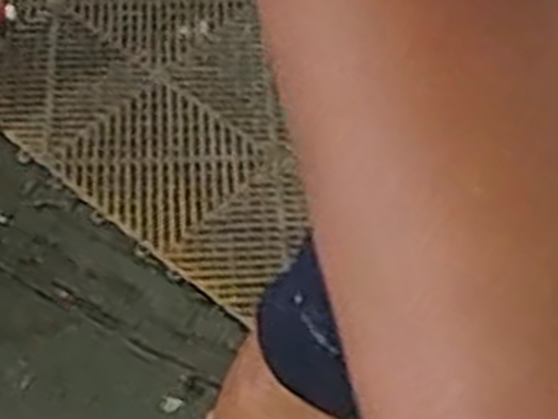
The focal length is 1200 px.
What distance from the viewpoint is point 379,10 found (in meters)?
0.284

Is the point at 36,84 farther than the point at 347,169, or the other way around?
the point at 36,84

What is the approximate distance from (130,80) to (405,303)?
1306mm

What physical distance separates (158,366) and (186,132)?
13.20 inches

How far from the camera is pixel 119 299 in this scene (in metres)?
1.351

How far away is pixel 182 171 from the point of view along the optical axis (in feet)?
4.807

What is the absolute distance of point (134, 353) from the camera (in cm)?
131.1

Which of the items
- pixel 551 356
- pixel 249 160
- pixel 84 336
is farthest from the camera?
pixel 249 160

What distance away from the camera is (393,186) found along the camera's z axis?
28.6 centimetres

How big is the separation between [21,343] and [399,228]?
1.082 metres

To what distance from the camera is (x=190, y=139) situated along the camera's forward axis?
149.3 cm

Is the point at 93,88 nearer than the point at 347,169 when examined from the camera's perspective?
No

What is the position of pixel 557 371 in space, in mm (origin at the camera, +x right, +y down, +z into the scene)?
(63, 37, 278)

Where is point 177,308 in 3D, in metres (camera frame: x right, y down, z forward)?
(-0.115, 0.112, 1.354)

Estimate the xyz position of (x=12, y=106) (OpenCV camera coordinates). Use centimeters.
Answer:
(-34.3, -13.3, 152.2)

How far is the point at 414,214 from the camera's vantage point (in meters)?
0.283

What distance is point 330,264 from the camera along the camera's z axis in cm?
30.5

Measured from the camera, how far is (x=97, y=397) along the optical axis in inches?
50.22

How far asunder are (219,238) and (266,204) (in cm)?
7.0

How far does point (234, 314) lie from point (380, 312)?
42.11 inches

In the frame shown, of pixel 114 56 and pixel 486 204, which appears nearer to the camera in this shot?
pixel 486 204

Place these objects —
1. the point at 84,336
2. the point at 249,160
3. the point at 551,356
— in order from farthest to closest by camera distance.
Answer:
the point at 249,160 → the point at 84,336 → the point at 551,356

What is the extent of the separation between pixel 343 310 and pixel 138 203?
1.153m
